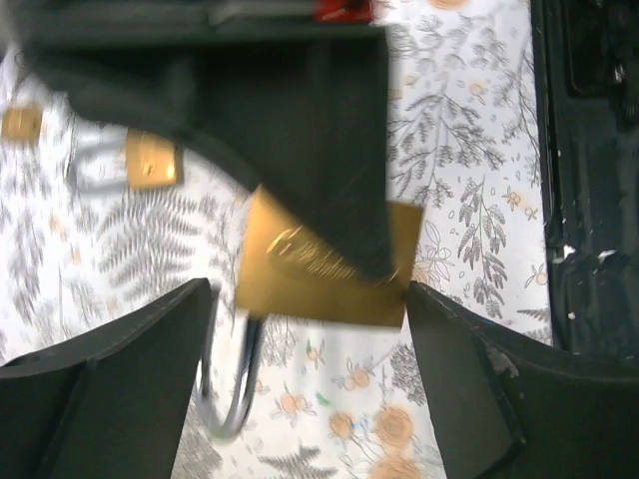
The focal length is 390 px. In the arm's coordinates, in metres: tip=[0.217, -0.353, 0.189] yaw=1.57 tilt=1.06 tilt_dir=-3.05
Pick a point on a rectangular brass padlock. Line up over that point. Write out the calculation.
Rectangular brass padlock: at (21, 120)
Spot straight below the gripper: (308, 290)
Gap right in the picture ≈ -0.305 m
Gap up in the picture ≈ 0.173 m
Picture right, in the arm's axes = (cos(yaw), sin(yaw)) = (cos(1.57), sin(1.57)) = (0.001, 1.000)
Picture up, in the arm's axes = (-sin(yaw), cos(yaw)) = (-1.000, 0.001)
Move = gap right · picture right + gap up · picture up = -0.305 · (0.001, 1.000) + 0.173 · (-1.000, 0.001) = (-0.173, -0.305) m
Target = tip + move = (0.217, -0.353) + (-0.173, -0.305) = (0.044, -0.658) m
Distance to move = √((-0.173)² + (-0.305)²) = 0.351 m
Lined up already (within 0.02 m)? 0.351 ≥ 0.02, so no
